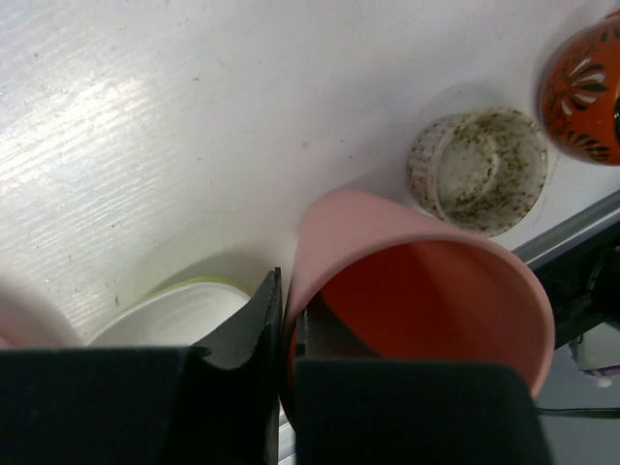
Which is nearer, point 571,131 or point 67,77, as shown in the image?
point 67,77

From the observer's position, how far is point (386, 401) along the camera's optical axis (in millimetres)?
31

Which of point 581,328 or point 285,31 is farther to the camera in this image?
point 581,328

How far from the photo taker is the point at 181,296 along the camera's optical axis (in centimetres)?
23.5

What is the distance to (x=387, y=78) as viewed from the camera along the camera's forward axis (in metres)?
0.220

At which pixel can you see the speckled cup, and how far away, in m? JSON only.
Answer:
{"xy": [480, 170], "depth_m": 0.242}

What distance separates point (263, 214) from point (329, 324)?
0.145m

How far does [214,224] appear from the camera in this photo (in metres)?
0.226

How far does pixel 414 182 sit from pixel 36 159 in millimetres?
210

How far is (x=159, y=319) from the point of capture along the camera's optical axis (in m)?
0.236

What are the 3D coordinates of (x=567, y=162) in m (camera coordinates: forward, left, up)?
(0.260, -0.179, 0.050)

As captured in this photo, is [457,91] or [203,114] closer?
[203,114]

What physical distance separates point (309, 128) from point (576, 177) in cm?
19.6

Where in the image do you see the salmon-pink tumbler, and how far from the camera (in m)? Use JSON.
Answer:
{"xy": [426, 291], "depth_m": 0.184}

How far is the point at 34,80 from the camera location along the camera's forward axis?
18.8 centimetres

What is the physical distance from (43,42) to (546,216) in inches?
12.76

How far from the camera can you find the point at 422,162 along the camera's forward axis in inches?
8.42

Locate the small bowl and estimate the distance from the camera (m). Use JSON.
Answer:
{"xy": [179, 315], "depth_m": 0.238}

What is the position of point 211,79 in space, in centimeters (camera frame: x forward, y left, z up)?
(20.3, 5.2, 8.3)

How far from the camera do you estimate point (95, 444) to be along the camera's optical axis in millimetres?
29
